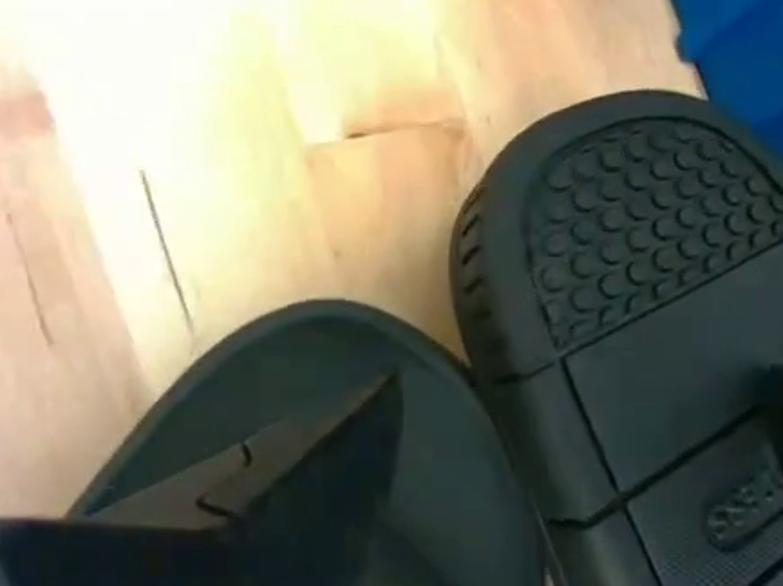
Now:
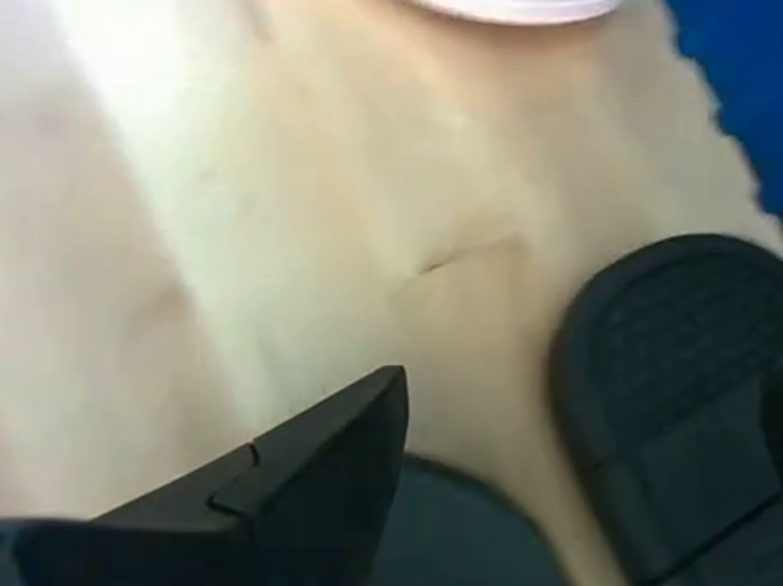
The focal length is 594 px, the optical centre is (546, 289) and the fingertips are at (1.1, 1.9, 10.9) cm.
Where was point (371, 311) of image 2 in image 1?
[280, 174]
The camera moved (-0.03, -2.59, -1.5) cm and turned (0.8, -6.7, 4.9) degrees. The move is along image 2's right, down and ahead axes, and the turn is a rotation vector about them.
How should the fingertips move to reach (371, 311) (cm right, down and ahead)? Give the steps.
Same point in image 1: (280, 174)
Lens distortion: small
Without the rotation = (280, 174) rotated by (-0.8, 6.7, -4.9) degrees = (352, 207)
Parallax in y = 207 - 311 = -104 px
Pixels from centre = 207 - 289 = -82 px
Depth = (focal length * move down - pixels from centre * move ahead) / parallax = (594 * (-2.59) - (-82) * (-1.5)) / (-104) = (-1538.46 - 123) / (-104) = -1661.46 / (-104) = 16.0 cm
Right of the camera = (x - centre x) * depth / focal length = (371 - 546) * 16.0 / 594 = -4.7 cm
Down from the camera = (y - centre y) * depth / focal length = (311 - 289) * 16.0 / 594 = 0.6 cm
From the fingertips = (right, down, depth) - fingertips = (-4.7, 0.6, 16.0) - (1.1, 1.9, 10.9) = (-5.8, -1.3, 5.1) cm
Is that point where the fingertips would close? no
